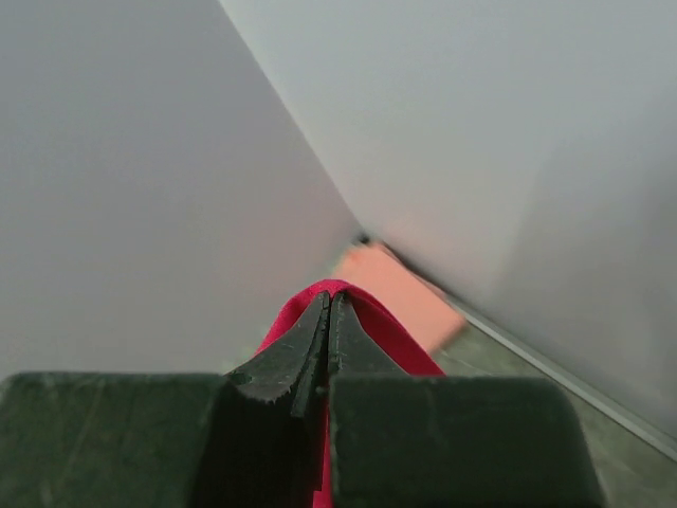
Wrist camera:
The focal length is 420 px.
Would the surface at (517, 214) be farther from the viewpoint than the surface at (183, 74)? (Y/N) N
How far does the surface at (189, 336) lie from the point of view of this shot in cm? ~70.6 centimeters
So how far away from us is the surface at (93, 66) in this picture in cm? ~47.8 centimeters
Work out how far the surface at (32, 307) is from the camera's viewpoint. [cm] ~54.5 centimeters
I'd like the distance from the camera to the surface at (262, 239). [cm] ~70.9 centimeters
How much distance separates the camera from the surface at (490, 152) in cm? ~33.9 centimeters
